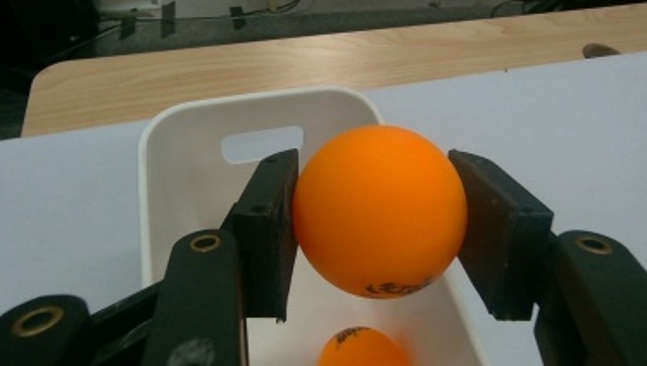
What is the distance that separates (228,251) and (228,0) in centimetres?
170.6

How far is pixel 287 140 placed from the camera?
277 millimetres

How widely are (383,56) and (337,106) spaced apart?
0.715 ft

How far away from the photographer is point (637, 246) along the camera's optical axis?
24.5cm

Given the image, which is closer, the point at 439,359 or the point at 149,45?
the point at 439,359

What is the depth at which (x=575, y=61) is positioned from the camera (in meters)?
0.350

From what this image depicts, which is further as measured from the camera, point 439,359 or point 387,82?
point 387,82

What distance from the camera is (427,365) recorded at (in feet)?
0.496

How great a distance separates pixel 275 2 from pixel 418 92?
137.9cm

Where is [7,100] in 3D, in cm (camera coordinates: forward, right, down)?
(118.8, -98.5, -25.7)

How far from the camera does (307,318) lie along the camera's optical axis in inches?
8.12

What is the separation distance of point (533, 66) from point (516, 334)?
0.252m

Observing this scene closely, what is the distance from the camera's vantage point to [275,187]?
3.42 inches

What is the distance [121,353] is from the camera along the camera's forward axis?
0.064m

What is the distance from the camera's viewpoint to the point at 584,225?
251 millimetres

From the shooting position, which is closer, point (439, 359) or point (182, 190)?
point (439, 359)

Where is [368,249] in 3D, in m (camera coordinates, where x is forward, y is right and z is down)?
(0.080, 0.010, 0.014)
